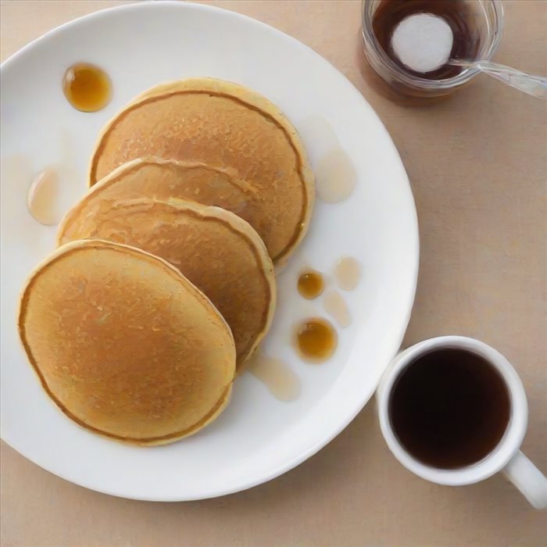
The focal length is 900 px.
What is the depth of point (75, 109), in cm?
47.9
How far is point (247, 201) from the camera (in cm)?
45.7
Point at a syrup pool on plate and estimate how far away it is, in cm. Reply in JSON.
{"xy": [44, 198], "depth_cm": 48.0}
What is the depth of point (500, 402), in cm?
44.0
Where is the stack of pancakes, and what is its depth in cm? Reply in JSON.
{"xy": [169, 262], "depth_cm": 43.8}
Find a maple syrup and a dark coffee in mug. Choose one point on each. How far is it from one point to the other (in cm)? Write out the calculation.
Maple syrup: at (87, 87), depth ≈ 47.8 cm
Dark coffee in mug: at (449, 409), depth ≈ 45.4 cm
Difference in the image plane ≈ 25.1 cm
Depth difference = 47.8 − 45.4 = 2.4 cm
Distance = √(difference in the image plane² + depth difference²) = √(25.1² + 2.4²) = 25.2 cm
